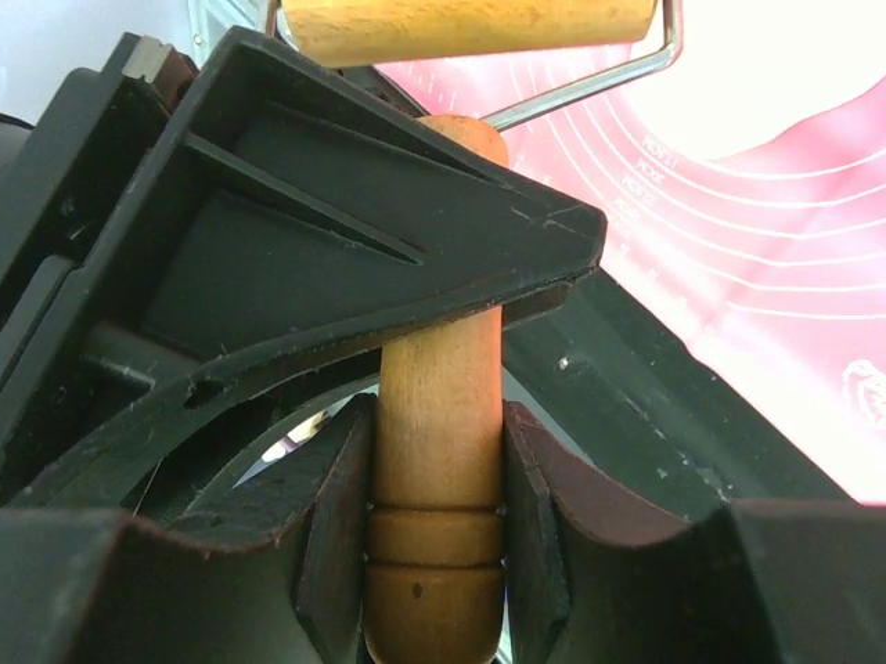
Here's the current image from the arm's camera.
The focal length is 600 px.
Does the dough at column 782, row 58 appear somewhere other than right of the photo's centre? No
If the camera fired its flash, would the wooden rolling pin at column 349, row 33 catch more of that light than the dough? Yes
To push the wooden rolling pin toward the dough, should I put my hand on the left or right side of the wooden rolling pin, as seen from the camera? Left
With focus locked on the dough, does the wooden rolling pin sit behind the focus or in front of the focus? In front of the focus
